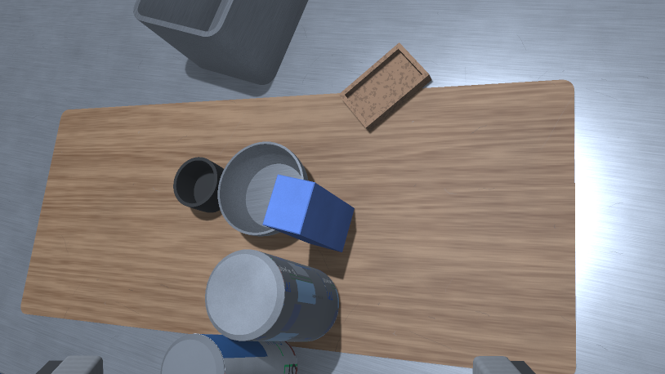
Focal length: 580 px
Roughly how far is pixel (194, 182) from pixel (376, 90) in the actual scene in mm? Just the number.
210
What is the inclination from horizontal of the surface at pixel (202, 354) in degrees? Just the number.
0
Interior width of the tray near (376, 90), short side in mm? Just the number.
37
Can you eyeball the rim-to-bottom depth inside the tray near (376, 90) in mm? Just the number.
8
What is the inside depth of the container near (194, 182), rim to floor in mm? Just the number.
30
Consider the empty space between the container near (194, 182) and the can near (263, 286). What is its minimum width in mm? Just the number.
100
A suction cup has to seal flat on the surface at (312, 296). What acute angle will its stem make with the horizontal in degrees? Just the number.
0
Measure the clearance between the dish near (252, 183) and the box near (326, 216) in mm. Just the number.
4
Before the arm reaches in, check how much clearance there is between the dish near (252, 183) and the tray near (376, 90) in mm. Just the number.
67
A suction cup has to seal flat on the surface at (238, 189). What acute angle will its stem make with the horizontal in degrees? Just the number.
28
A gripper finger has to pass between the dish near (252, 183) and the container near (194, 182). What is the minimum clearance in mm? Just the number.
4
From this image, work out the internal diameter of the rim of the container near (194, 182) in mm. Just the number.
44
